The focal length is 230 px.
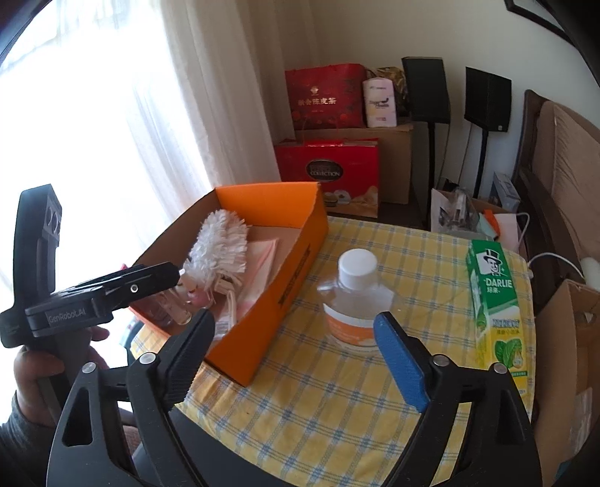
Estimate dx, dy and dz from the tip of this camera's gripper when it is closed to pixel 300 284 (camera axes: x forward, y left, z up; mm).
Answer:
(184, -8, -13)

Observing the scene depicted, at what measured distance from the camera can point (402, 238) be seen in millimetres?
355

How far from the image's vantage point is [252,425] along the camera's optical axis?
0.191 metres

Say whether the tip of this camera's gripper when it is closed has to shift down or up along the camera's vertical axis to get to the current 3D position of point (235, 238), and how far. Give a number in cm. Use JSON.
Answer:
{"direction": "up", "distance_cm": 5.3}

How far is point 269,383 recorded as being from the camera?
0.228 metres

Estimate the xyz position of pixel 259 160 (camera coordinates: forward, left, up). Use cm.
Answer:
(55.8, 8.8, 22.4)

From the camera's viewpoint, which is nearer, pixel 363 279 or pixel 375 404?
pixel 363 279

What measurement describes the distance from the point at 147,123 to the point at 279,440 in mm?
554

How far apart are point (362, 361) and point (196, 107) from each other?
1.585 ft

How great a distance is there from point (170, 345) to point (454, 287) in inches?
13.09

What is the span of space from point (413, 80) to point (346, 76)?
21.5 cm

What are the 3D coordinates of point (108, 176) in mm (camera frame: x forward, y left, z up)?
(352, 391, 152)

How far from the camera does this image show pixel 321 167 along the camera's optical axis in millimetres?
645

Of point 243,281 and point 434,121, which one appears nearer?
point 243,281

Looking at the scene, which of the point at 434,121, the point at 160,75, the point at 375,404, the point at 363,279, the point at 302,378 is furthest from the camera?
the point at 434,121

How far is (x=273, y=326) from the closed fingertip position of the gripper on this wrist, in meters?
0.133

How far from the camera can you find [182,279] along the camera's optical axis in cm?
29.1

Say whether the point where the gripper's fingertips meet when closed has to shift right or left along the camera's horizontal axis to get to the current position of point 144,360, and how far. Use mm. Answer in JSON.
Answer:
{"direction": "left", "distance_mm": 56}

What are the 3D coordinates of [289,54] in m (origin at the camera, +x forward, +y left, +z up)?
(0.563, 0.014, 0.640)

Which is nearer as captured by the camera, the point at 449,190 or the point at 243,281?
the point at 243,281

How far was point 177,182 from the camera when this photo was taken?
446mm

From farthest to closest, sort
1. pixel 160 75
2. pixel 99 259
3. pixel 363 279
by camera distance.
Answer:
1. pixel 99 259
2. pixel 160 75
3. pixel 363 279

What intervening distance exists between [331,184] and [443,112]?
453mm

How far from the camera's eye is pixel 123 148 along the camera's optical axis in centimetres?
35.0

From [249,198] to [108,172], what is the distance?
32.2cm

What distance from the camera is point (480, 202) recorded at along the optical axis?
22.30 inches

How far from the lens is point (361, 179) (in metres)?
0.620
